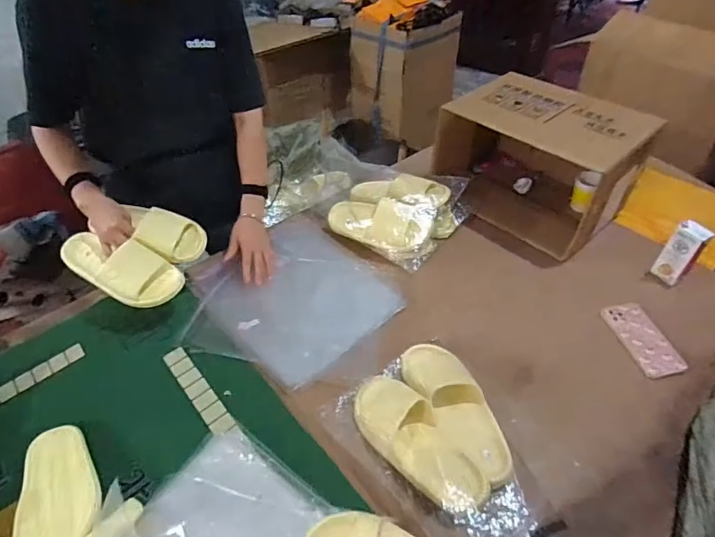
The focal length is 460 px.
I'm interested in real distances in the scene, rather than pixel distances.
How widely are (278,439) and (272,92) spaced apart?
199.5cm

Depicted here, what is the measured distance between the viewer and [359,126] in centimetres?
211.0

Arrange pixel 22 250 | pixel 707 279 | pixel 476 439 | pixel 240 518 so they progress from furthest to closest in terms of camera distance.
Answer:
pixel 22 250 > pixel 707 279 > pixel 476 439 > pixel 240 518

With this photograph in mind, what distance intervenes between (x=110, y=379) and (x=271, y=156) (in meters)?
1.399

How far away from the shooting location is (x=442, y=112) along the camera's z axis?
103.3 cm

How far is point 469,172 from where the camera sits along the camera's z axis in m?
1.191

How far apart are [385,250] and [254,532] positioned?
1.869ft

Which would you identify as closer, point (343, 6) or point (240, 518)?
point (240, 518)

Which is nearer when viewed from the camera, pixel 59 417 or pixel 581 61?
pixel 59 417

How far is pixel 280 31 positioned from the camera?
2.100 metres

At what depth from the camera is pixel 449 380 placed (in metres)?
0.741

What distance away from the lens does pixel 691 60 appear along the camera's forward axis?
5.267 ft

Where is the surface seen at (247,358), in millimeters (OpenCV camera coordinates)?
(-206, 169, 853)

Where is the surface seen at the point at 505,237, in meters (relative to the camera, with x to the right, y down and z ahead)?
(0.335, -0.069, 1.027)

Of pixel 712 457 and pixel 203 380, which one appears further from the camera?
pixel 203 380

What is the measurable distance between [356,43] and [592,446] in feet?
6.055

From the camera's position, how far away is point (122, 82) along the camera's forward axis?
2.971ft

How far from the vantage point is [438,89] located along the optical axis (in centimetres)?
206.3

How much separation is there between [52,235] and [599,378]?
4.279ft

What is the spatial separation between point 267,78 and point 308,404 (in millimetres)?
1930

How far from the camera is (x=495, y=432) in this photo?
71.3 centimetres

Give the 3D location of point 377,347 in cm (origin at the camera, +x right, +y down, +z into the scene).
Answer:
(3.9, 15.1, 86.7)

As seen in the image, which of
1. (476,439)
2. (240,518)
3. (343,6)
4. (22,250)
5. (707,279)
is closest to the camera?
(240,518)
